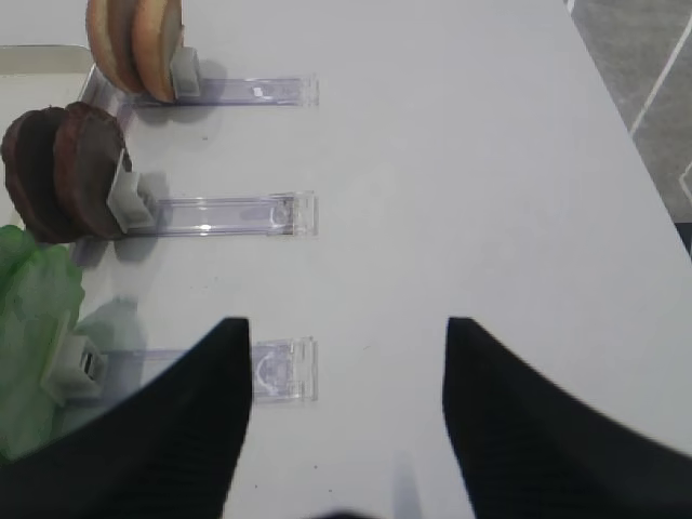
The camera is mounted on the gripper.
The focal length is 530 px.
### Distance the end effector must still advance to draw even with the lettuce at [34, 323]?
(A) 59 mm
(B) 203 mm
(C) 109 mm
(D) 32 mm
C

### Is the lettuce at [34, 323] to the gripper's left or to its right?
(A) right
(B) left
B

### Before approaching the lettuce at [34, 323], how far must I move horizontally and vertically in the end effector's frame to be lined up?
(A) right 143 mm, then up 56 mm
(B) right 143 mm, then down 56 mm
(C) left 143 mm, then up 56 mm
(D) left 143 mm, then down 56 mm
D

